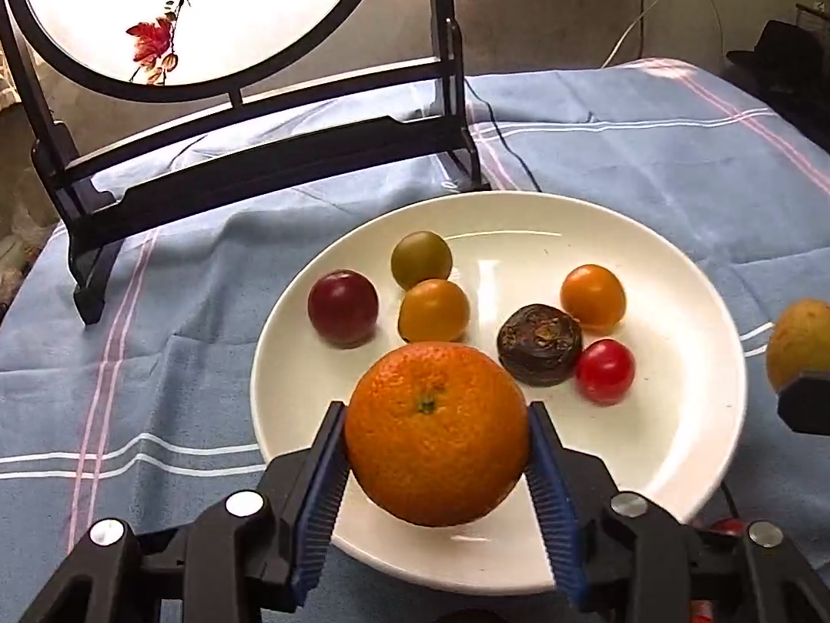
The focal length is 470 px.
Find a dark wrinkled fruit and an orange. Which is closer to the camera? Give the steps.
Dark wrinkled fruit: at (539, 344), depth ≈ 23.0 cm
Orange: at (435, 431), depth ≈ 9.4 cm
Comparison: 9.4 < 23.0
Closer to the camera: orange
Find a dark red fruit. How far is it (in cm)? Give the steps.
Pixel: (343, 307)
Edges: (343, 269), (343, 349)
Size in pixels = 349 - 269 = 80 px
Physical size ≈ 4.5 cm
Distance = focal length * physical size / size in pixels = 470 * 4.5 / 80 = 26.4 cm
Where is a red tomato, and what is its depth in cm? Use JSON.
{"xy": [606, 371], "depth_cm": 21.3}
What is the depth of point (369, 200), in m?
0.396
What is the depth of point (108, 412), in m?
0.244
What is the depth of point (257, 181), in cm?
36.4
